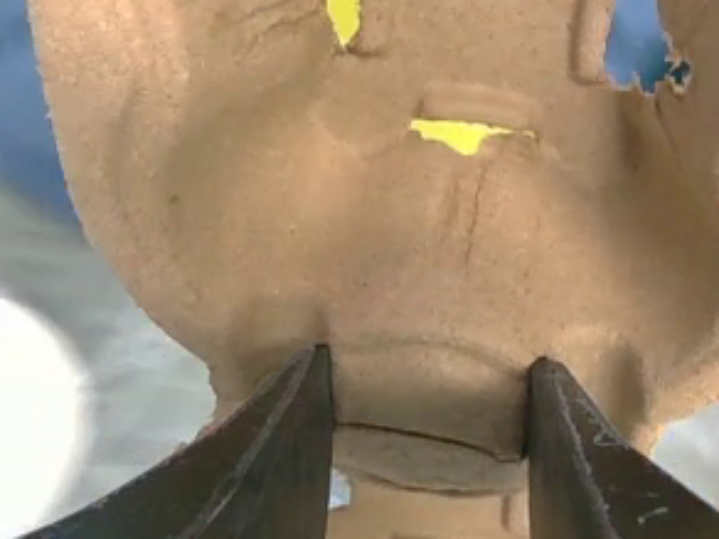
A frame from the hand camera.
From the viewpoint of this photo, the spot at pixel (x=316, y=387) is 12.6 centimetres away.
From the viewpoint of this photo, the spot at pixel (x=523, y=286) is 14.8 centimetres away.
From the viewpoint of this photo, the spot at pixel (x=604, y=183) is 15.4 centimetres away.
